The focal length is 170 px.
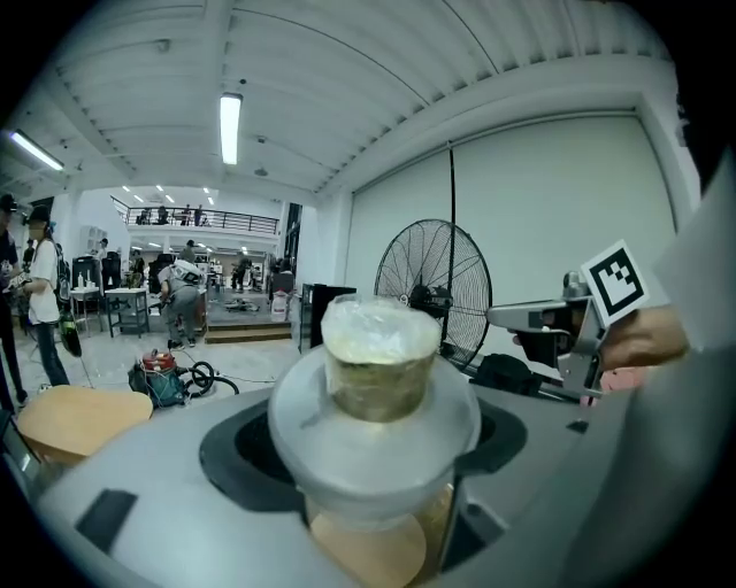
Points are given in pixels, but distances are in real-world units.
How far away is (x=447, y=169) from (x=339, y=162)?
196.4 cm

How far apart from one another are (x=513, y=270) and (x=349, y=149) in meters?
2.74

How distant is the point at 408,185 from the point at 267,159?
2.47m

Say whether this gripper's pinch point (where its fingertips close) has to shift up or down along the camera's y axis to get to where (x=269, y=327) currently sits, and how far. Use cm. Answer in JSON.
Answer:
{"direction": "down", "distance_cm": 58.1}

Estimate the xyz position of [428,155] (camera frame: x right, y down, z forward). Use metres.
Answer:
(0.735, -1.673, 1.686)

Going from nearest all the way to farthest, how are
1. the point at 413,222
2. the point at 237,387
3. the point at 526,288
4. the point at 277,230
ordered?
1. the point at 526,288
2. the point at 237,387
3. the point at 413,222
4. the point at 277,230

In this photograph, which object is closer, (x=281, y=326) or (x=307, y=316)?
(x=307, y=316)

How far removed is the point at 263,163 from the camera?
2.41 m

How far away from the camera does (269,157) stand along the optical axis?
7.476 feet

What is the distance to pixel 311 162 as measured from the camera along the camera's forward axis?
2.56 metres

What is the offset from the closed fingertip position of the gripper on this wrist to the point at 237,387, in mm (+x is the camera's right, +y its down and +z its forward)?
(-1320, 889, 1292)

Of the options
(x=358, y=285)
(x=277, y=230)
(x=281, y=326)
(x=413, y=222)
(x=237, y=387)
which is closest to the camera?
(x=237, y=387)

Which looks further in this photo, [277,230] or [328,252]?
[277,230]

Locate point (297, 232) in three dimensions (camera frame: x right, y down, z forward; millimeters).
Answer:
(-2201, -1989, 5123)

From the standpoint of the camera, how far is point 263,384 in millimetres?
1586

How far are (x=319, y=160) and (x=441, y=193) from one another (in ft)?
7.27

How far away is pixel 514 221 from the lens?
1.07 metres

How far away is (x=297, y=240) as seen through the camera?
513.3 centimetres

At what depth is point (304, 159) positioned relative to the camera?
2438mm

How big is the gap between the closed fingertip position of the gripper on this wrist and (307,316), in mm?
1555

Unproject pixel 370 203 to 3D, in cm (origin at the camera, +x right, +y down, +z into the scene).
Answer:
(6.5, -148.0, 261.9)

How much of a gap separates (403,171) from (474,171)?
1.05m

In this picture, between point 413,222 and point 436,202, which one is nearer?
point 436,202

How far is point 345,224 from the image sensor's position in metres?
3.05

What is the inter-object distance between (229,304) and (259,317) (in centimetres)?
95.6

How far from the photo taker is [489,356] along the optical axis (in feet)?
3.67

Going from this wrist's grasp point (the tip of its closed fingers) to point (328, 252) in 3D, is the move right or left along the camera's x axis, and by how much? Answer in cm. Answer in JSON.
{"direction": "left", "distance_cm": 75.5}
